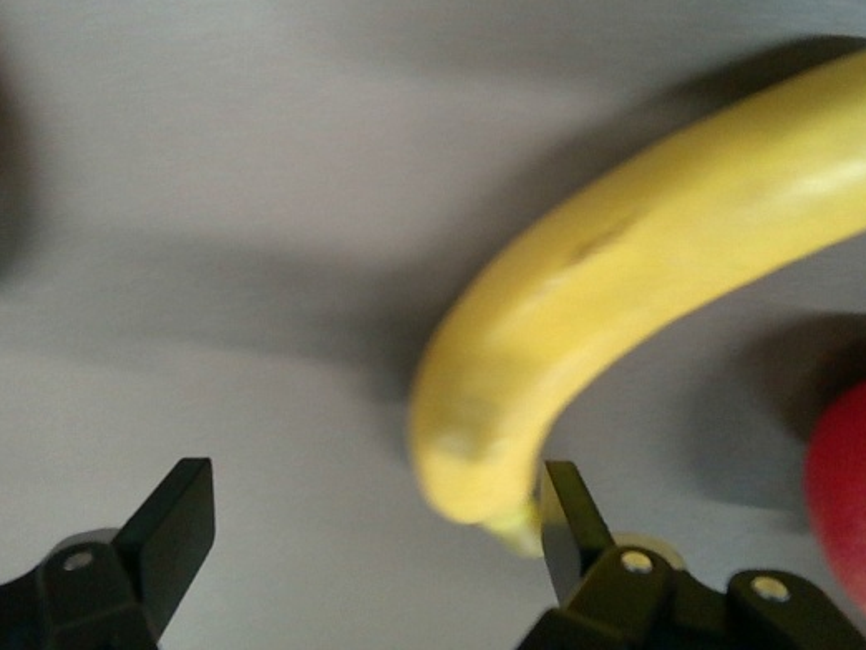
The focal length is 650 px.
Determine the left-right offset of the banana from the fingertips.
Answer:
3.9 in right to line up with the banana.
How much should the hand move up or down, in its own frame, to line up with the banana?
Answer:
Target offset 3.4 in up.
I want to know how far the banana is from the camera.
Answer:
Depth: 5.5 in.
